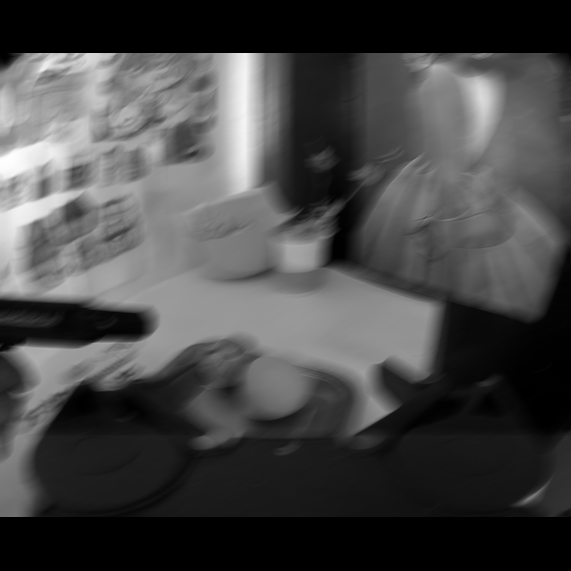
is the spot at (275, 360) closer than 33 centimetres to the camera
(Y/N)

Y.

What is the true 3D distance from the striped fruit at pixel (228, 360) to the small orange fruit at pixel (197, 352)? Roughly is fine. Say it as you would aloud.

Five centimetres.

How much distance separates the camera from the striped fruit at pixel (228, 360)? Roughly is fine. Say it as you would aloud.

Twenty-five centimetres.

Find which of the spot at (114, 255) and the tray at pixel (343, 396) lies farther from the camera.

The spot at (114, 255).

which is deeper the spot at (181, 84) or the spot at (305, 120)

The spot at (305, 120).

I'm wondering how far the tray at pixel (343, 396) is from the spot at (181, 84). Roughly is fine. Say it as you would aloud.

Sixty centimetres.

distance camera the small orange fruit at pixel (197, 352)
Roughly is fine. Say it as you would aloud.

Twenty-eight centimetres.

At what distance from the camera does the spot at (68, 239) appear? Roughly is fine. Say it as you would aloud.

Thirty centimetres.

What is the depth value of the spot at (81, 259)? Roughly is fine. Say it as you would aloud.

Thirty-three centimetres.

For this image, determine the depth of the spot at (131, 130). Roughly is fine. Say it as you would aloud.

Thirty-four centimetres.

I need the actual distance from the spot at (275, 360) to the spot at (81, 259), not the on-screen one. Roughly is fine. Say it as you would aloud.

Thirty-five centimetres.

